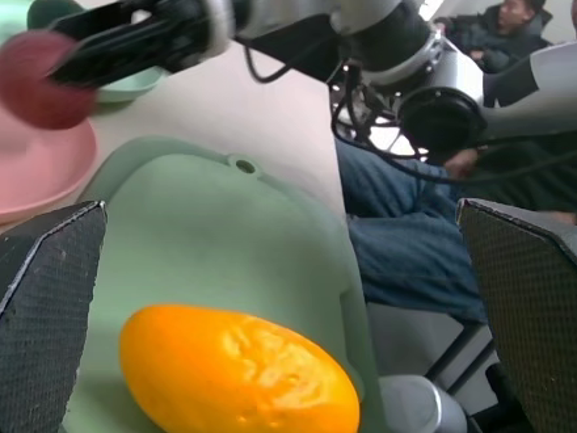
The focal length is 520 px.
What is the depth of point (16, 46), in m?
0.30
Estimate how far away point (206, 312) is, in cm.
21.8
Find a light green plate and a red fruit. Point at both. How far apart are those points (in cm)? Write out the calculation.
Light green plate: pixel (205, 230), depth ≈ 35.0 cm
Red fruit: pixel (45, 104), depth ≈ 30.6 cm
Difference across the image ≈ 12.2 cm
Depth difference = 35.0 − 30.6 = 4.4 cm
Distance = √(difference across the image² + depth difference²) = √(12.2² + 4.4²) = 13.0 cm
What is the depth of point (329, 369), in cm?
22.3
